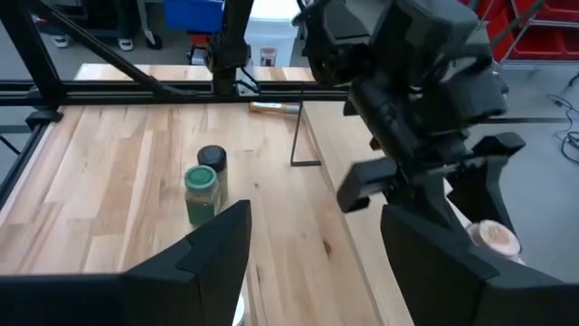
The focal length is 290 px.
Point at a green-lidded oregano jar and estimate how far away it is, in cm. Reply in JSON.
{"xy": [202, 182], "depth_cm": 41.1}
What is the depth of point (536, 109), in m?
2.561
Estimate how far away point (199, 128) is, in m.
0.649
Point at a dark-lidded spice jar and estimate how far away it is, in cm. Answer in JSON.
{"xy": [212, 154], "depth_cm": 45.0}
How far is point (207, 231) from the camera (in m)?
0.079
